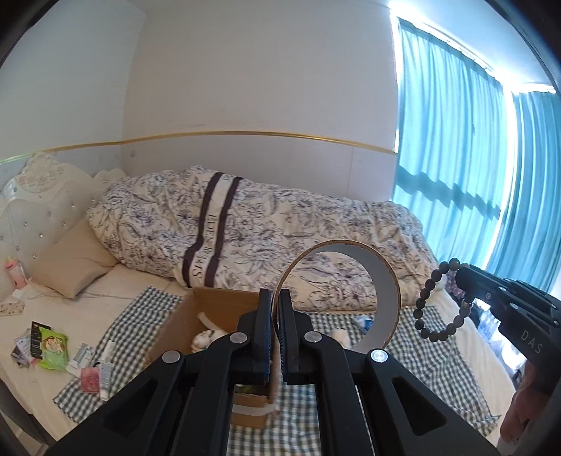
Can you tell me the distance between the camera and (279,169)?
1.317 metres

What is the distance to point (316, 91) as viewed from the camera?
1116mm

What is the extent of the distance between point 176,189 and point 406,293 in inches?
40.90

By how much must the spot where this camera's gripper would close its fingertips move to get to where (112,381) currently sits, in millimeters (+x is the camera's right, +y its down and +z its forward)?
(-374, 294, 188)

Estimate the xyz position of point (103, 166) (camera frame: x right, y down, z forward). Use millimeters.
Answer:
(-1233, -549, 1163)

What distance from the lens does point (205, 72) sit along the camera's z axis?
1.112 m

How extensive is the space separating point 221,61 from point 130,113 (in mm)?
827

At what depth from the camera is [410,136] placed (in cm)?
119.2

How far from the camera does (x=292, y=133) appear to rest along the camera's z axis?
123.8 centimetres

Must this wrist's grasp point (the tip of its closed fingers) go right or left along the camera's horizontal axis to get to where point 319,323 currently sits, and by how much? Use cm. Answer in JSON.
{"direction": "right", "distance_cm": 14.3}

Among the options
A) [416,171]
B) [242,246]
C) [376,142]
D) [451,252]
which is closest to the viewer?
[242,246]

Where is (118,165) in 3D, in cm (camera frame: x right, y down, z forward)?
(-122.1, -59.9, 133.1)

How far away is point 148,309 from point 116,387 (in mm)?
294

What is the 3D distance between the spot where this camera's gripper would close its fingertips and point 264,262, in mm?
642

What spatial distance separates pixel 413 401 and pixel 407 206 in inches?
67.80

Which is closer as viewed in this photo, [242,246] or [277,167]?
[242,246]

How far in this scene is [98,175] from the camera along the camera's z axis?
108.5 cm

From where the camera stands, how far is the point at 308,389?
0.399 meters

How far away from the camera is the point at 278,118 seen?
3.969 feet

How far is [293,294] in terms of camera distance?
65.3 cm

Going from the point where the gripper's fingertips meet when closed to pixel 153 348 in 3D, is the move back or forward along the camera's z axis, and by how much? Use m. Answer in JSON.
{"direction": "forward", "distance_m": 0.183}

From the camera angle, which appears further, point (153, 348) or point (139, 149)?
point (139, 149)

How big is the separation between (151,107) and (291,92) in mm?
1030

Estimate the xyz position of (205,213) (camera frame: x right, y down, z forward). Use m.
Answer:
(-0.285, -0.116, 0.891)

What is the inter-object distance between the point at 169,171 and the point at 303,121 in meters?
0.857

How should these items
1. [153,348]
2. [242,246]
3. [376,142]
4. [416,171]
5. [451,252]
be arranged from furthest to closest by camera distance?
[451,252], [416,171], [376,142], [242,246], [153,348]

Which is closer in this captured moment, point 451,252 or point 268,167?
point 268,167
